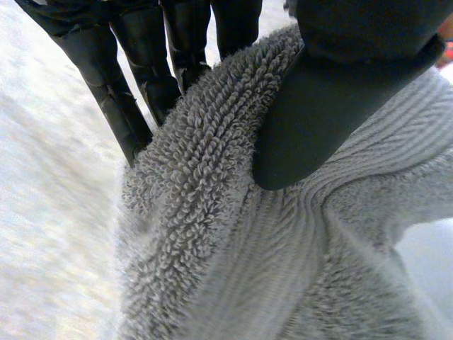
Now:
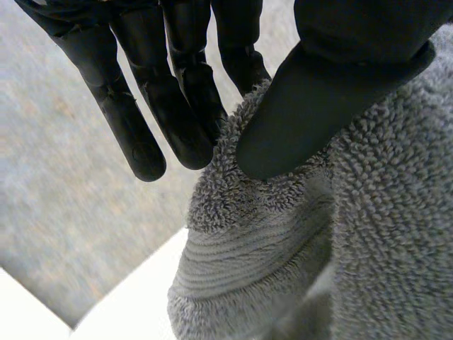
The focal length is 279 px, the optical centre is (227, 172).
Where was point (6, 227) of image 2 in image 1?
out of view
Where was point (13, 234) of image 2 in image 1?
out of view
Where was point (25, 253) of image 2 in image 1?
out of view
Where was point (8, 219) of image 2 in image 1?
out of view
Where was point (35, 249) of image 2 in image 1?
out of view
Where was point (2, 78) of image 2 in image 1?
out of view
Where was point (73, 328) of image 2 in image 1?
out of view
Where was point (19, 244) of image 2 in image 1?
out of view
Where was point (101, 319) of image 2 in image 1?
out of view
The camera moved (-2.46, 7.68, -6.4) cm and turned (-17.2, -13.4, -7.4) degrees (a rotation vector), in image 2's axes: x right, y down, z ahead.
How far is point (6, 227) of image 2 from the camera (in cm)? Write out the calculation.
In image 1: out of view, so can't triangulate
Estimated depth ≈ 60.4 cm
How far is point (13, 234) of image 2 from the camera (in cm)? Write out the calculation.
In image 1: out of view, so can't triangulate
Estimated depth ≈ 60.9 cm
